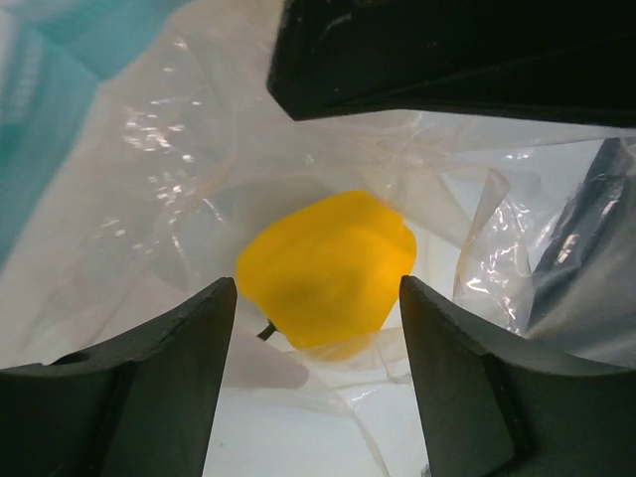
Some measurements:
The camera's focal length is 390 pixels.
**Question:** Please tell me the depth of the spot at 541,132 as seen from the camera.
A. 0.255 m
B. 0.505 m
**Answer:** A

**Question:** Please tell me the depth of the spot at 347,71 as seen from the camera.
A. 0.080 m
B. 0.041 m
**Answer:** A

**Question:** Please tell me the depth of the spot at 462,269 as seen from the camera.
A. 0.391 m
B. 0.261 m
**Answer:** B

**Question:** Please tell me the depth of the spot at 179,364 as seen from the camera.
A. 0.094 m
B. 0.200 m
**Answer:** A

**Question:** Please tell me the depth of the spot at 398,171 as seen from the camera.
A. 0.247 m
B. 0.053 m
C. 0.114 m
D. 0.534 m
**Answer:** A

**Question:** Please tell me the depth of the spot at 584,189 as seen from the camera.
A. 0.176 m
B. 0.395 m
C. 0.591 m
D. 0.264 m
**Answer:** D

